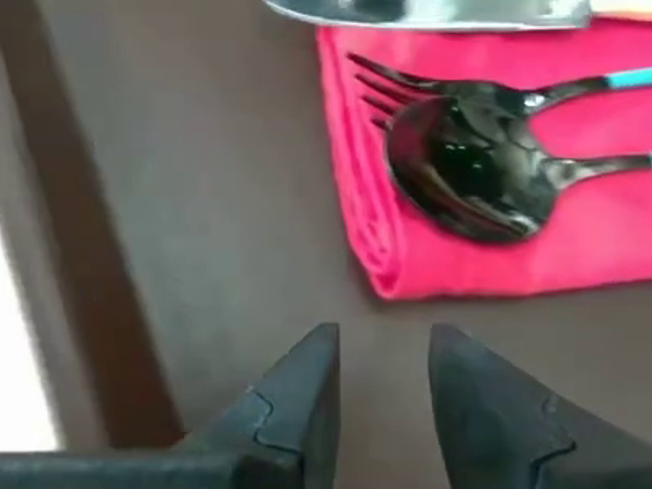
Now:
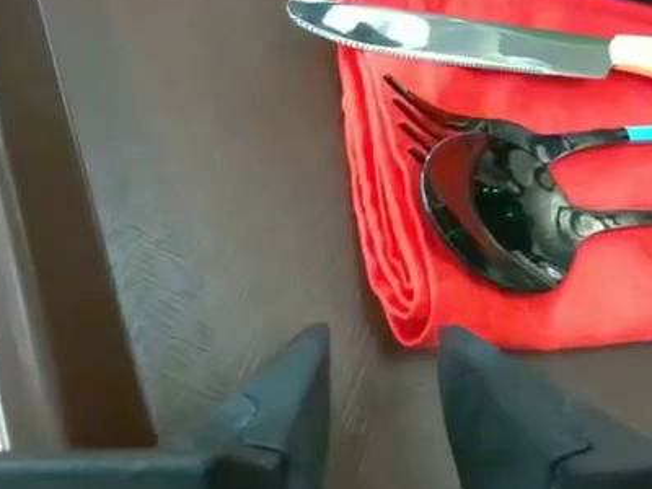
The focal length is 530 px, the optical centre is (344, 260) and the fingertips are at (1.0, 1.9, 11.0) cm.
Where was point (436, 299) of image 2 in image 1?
[407, 255]
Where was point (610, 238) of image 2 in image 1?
[593, 184]
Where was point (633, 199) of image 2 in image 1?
[616, 145]
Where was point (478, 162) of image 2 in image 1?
[442, 124]
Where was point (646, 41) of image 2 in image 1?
out of view
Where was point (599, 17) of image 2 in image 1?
out of view
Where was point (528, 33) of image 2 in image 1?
out of view
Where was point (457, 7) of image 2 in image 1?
out of view
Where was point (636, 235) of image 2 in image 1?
[620, 179]
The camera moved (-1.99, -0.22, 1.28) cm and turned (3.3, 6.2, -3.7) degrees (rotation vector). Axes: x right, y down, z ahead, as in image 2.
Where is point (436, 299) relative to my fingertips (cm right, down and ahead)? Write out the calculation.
In image 1: (407, 255)
Lens distortion: small
With the camera's turn undone = (407, 255) rotated by (-3.3, -6.2, 3.7) degrees = (349, 288)
Shift in x = 349 − 436 = -87 px
Pixels from centre = 349 − 344 = 5 px
Depth = (focal length × move right − pixels from centre × move ahead) / shift = (530 × (-1.99) − 5 × 1.28) / (-87) = (-1054.7 − 6.4) / (-87) = -1061.1 / (-87) = 12.2 cm
Right of the camera = (x − centre x) × depth / focal length = (436 − 344) × 12.2 / 530 = 2.1 cm
Down from the camera = (y − centre y) × depth / focal length = (299 − 260) × 12.2 / 530 = 0.9 cm
From the fingertips = (right, down, depth) − fingertips = (2.1, 0.9, 12.2) − (1.0, 1.9, 11.0) = (1.1, -1.0, 1.2) cm
Between the fingers? no
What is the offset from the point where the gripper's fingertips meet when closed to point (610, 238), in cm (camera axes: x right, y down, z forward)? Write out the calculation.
In image 1: (593, 184)
Lens distortion: small
With the camera's turn undone = (593, 184) rotated by (-3.3, -6.2, 3.7) degrees = (528, 231)
Shift in x = 528 − 610 = -82 px
Pixels from centre = 528 − 344 = 184 px
Depth = (focal length × move right − pixels from centre × move ahead) / shift = (530 × (-1.99) − 184 × 1.28) / (-82) = (-1054.7 − 235.52) / (-82) = -1290.22 / (-82) = 15.7 cm
Right of the camera = (x − centre x) × depth / focal length = (610 − 344) × 15.7 / 530 = 7.9 cm
Down from the camera = (y − centre y) × depth / focal length = (238 − 260) × 15.7 / 530 = -0.7 cm
From the fingertips = (right, down, depth) − fingertips = (7.9, -0.7, 15.7) − (1.0, 1.9, 11.0) = (6.9, -2.6, 4.7) cm
Between the fingers? no
